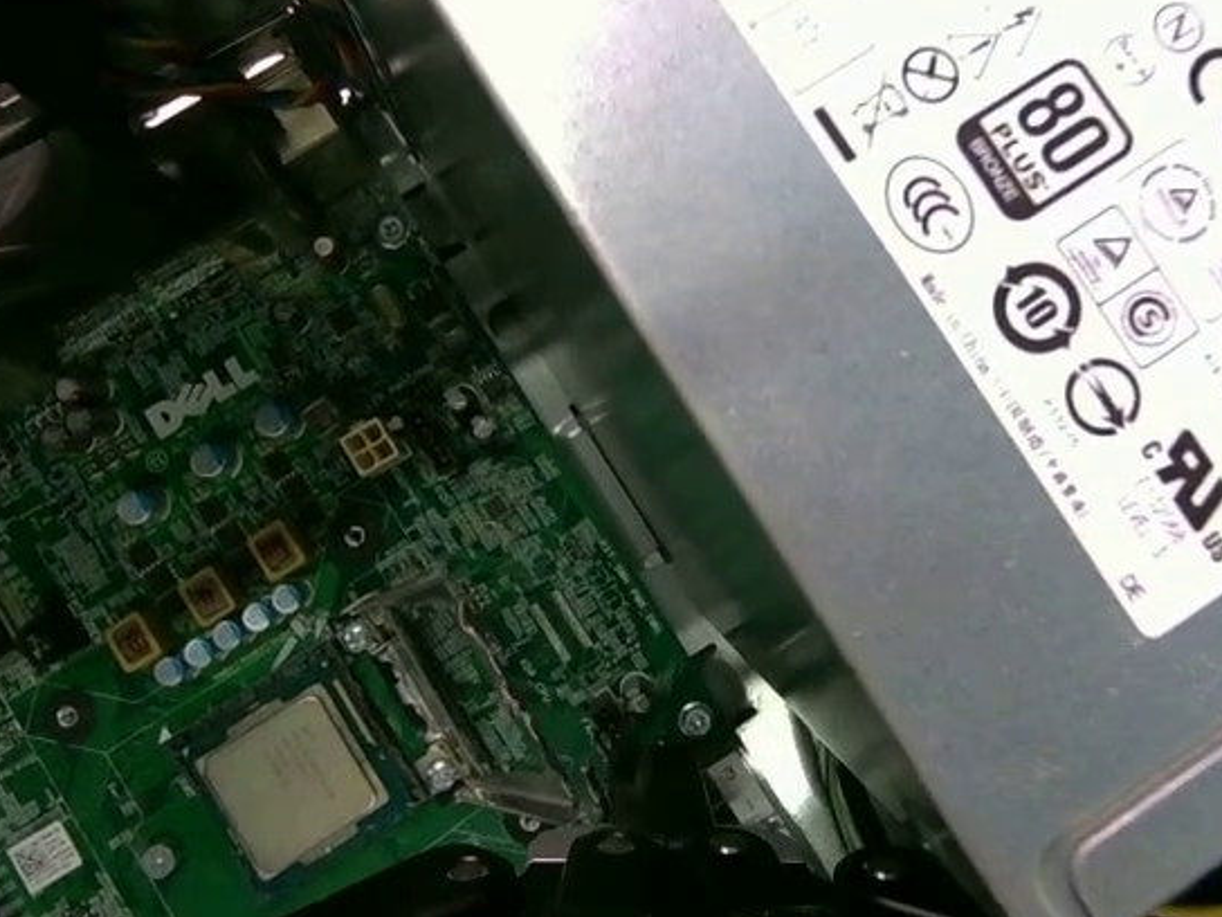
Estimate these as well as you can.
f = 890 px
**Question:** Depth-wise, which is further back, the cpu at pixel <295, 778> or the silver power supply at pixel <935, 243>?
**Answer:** cpu

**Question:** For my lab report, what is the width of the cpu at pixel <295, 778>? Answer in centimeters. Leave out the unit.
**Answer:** 3.3

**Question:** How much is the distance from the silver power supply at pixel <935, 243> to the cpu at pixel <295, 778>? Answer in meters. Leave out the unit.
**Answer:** 0.181

